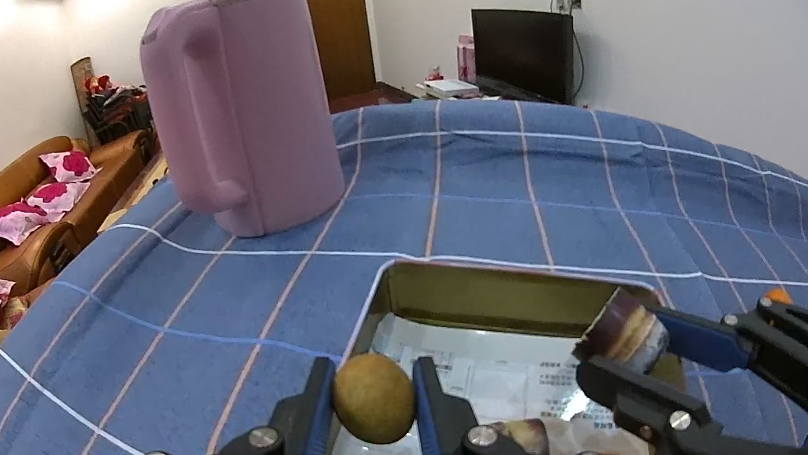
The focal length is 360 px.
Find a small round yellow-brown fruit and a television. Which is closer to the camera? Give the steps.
Small round yellow-brown fruit: pixel (373, 397), depth ~ 10.0 cm
Television: pixel (523, 54), depth ~ 140.3 cm
Comparison: 10.0 < 140.3
Answer: small round yellow-brown fruit
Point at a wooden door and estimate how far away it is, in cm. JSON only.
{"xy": [328, 15], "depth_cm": 330.4}
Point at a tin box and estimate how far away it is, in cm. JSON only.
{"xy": [479, 293], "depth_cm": 18.8}
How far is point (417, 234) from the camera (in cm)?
28.0
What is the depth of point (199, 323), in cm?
23.1
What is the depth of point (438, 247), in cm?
26.3
